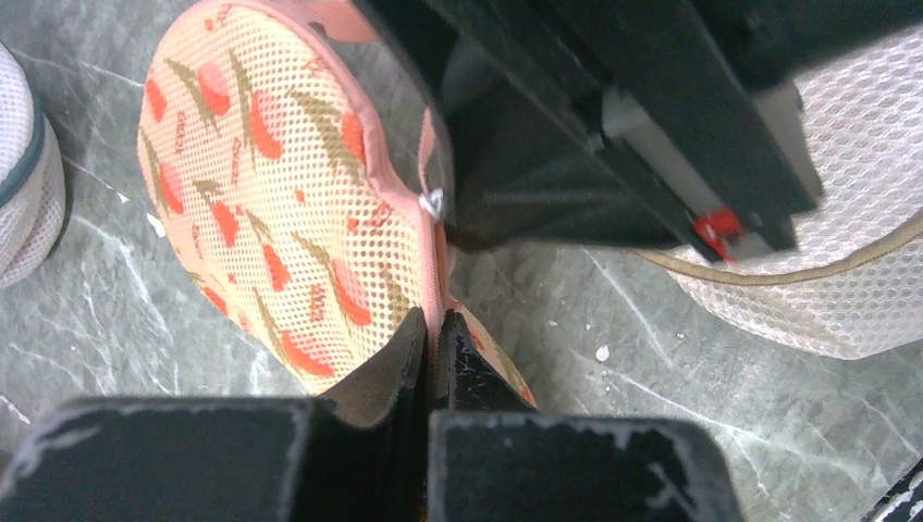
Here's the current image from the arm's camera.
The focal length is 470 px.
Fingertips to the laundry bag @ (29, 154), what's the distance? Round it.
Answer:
The gap is 29 centimetres.
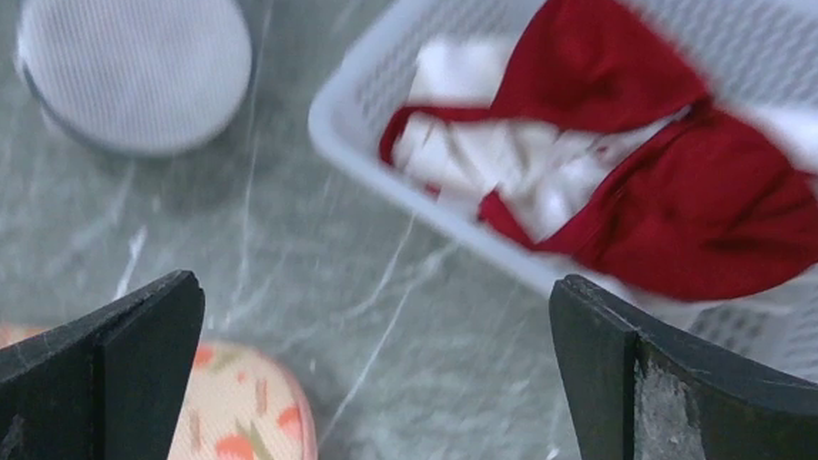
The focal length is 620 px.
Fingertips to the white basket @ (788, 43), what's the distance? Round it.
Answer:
The gap is 39 centimetres.
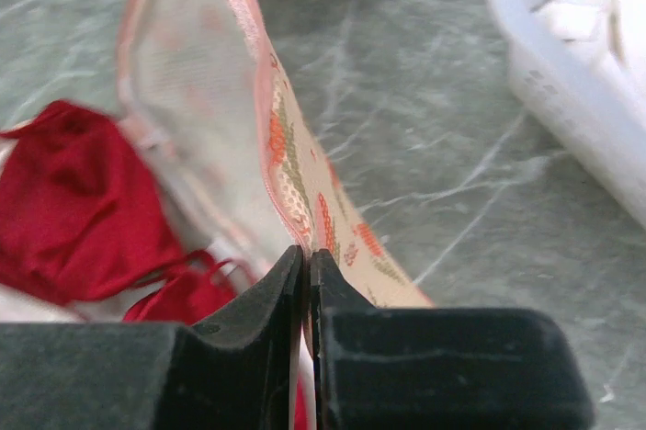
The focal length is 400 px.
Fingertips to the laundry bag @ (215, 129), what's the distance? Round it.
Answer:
The gap is 17 centimetres.
